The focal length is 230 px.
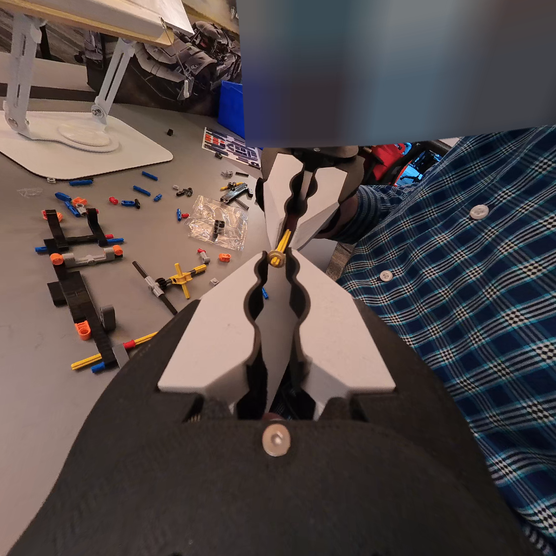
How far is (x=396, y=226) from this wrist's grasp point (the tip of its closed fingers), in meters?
0.163

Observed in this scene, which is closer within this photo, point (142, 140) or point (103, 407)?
point (103, 407)

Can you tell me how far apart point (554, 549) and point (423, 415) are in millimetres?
150

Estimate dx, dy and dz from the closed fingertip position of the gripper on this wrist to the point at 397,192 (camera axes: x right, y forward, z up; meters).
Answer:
(0.177, 0.196, 0.112)

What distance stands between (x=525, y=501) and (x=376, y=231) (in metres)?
0.229

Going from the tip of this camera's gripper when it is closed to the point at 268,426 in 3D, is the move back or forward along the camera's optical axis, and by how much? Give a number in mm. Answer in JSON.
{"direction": "back", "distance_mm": 100}

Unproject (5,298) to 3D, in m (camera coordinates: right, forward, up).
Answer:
(-0.219, 0.188, -0.016)

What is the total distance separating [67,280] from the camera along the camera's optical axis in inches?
8.23

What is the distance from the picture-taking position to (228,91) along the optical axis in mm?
639

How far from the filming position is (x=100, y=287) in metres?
0.225

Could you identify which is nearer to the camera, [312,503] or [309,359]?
[312,503]

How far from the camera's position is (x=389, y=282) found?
0.225 m

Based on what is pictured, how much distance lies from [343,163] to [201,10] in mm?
624

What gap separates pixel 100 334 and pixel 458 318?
271 millimetres

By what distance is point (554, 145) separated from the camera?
0.145 m

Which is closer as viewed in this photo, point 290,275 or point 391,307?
point 290,275

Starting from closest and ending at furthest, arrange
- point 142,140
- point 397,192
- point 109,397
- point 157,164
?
point 109,397
point 397,192
point 157,164
point 142,140

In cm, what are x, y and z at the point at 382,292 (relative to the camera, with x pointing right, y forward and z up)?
(10.1, 22.6, -1.4)

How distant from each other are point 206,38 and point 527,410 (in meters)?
0.841

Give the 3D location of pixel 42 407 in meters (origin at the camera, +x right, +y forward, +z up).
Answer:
(-0.157, 0.155, -0.086)

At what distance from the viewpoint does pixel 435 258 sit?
0.193 m

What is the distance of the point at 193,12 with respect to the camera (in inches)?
20.04

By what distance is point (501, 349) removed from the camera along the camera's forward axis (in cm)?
13.2

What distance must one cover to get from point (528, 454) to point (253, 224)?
1.259 ft

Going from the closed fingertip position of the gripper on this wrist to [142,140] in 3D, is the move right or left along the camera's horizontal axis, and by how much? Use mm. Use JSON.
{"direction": "left", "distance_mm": 256}

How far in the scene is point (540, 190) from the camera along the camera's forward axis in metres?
0.144

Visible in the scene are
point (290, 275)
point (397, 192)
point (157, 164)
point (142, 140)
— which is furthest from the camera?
point (142, 140)
